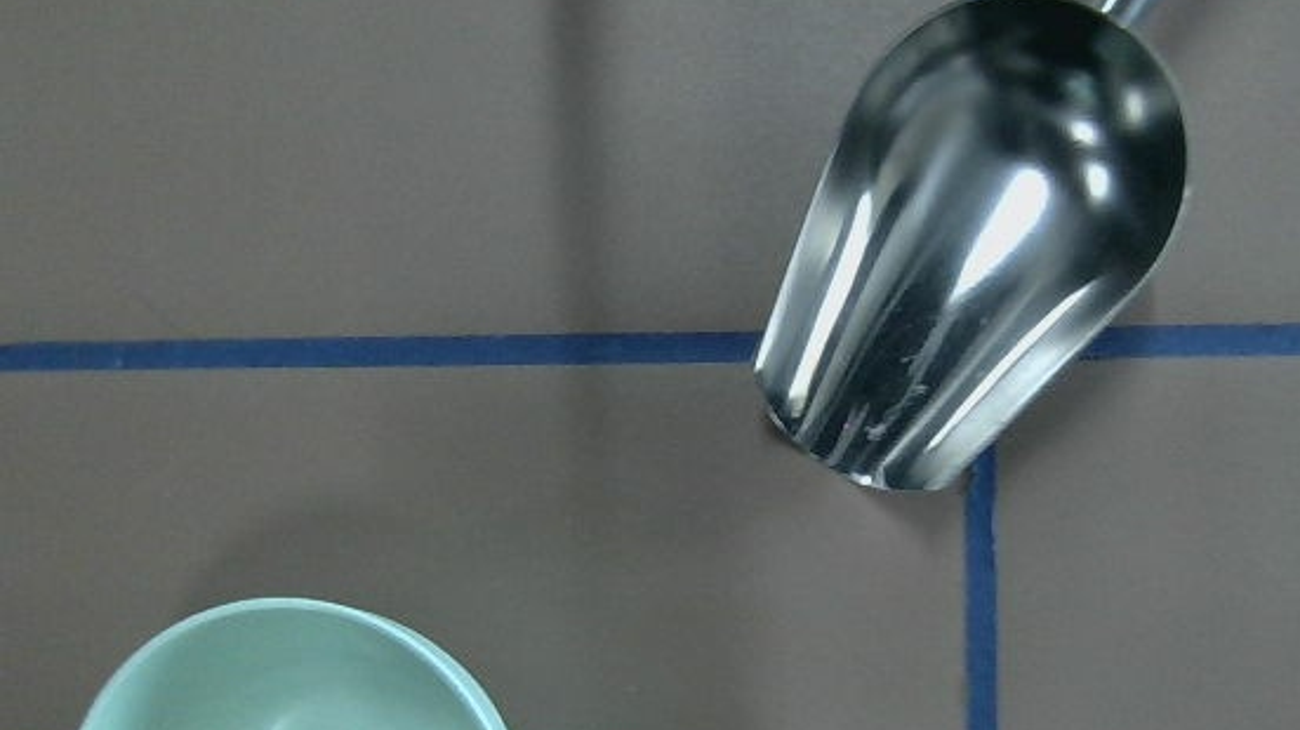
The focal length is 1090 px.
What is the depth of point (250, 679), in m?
0.349
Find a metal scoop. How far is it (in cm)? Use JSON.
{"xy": [997, 203], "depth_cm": 32.4}
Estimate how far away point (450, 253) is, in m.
0.362
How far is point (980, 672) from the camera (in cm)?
34.9
